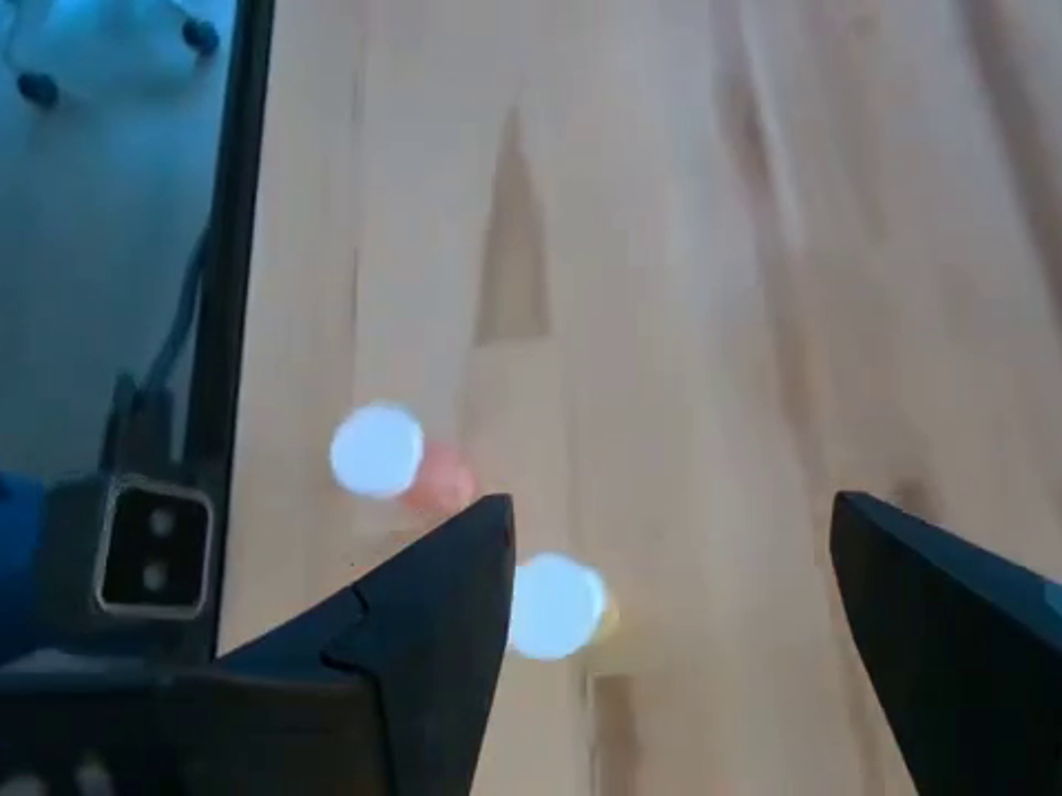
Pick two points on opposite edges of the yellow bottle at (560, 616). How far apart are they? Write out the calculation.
True size: about 2.6 cm
Opposite edges: (560, 553), (560, 657)
Size in pixels = 657 - 553 = 104 px
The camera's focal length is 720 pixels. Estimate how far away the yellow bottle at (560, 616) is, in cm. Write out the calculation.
Distance = focal length * true size / size in pixels = 720 * 2.6 / 104 = 18.0 cm
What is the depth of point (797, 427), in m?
0.251
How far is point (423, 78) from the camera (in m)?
0.328
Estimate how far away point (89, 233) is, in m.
1.351
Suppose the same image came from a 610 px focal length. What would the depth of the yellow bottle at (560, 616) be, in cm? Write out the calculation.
Distance = focal length * true size / size in pixels = 610 * 2.6 / 104 = 15.2 cm
